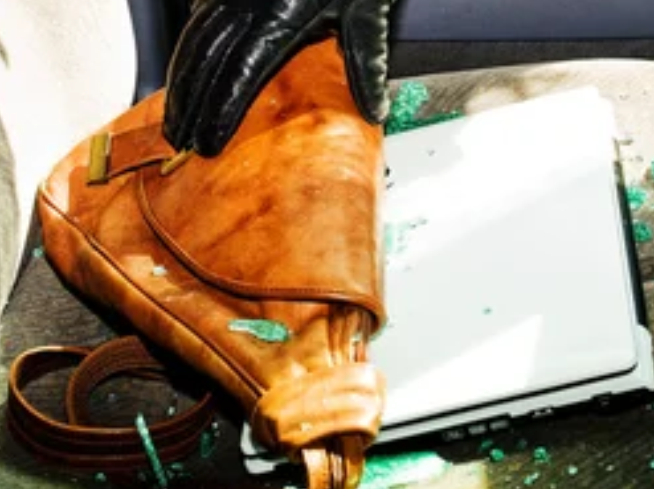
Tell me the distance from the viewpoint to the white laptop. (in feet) 4.2 ft
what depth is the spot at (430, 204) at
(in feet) 4.5 ft
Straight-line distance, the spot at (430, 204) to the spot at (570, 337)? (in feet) 0.6 ft
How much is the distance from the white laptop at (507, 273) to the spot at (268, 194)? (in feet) 0.5 ft
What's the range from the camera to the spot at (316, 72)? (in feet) 4.5 ft
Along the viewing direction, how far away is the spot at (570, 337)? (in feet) 4.0 ft
